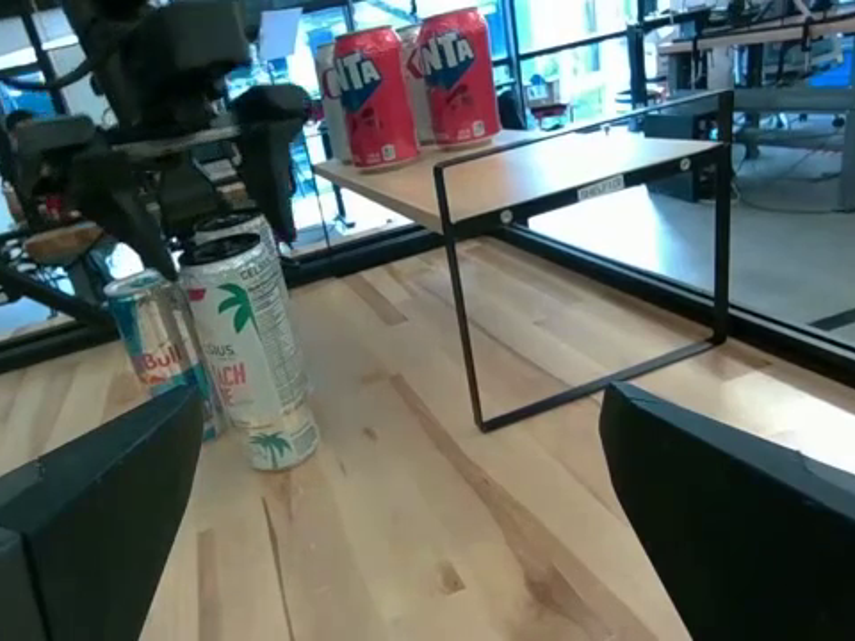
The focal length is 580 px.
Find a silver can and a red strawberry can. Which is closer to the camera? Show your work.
Silver can: at (246, 337), depth ≈ 35.5 cm
Red strawberry can: at (369, 56), depth ≈ 49.3 cm
Compare the depths: 35.5 < 49.3
Closer to the camera: silver can
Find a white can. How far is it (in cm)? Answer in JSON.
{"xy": [326, 63], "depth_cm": 53.3}
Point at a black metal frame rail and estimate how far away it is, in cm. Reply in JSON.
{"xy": [515, 214], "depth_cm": 33.1}
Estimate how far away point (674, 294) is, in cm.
47.5
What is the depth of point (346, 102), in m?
0.521
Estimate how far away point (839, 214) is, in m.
2.703
